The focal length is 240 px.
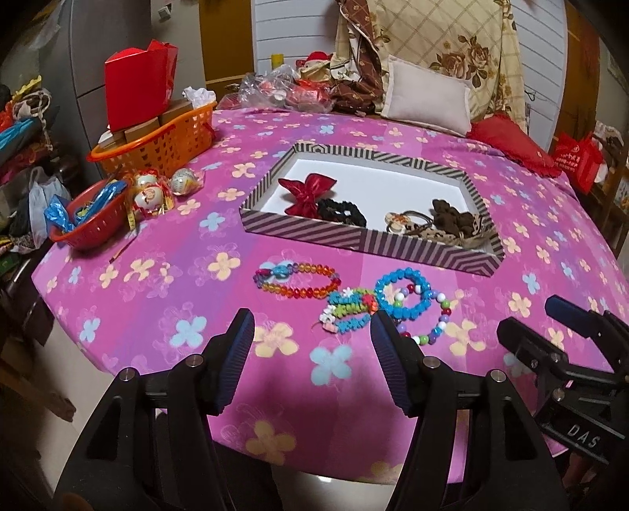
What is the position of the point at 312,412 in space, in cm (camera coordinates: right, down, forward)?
(0.1, 12.1, 16.1)

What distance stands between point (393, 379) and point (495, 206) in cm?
45.0

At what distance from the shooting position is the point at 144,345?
0.19 m

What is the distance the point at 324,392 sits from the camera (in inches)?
6.80

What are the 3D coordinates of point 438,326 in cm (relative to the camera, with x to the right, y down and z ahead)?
(12.2, 6.6, 20.1)

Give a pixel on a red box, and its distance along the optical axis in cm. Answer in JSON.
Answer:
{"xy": [137, 89], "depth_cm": 28.5}

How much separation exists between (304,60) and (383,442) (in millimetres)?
1386

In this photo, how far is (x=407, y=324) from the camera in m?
0.21

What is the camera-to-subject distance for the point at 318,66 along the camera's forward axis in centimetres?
86.1

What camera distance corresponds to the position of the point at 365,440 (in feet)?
0.47

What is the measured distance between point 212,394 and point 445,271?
27.4 cm

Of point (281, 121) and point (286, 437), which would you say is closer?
point (286, 437)

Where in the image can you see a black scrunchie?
[341,212]

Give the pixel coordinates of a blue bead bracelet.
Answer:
(405, 295)

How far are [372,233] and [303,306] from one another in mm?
105

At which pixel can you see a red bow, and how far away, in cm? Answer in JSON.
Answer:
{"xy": [309, 191], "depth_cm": 33.2}

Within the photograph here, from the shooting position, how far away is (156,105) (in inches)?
13.77

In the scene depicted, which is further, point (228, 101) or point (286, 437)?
point (228, 101)

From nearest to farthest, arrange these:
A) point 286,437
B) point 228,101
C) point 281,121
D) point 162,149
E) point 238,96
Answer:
point 286,437 → point 162,149 → point 281,121 → point 238,96 → point 228,101

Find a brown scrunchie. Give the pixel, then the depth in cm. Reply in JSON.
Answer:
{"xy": [451, 216], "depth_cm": 28.1}

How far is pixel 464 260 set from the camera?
24.0cm

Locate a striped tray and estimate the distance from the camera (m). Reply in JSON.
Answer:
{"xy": [354, 238], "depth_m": 0.263}

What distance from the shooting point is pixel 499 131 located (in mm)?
648
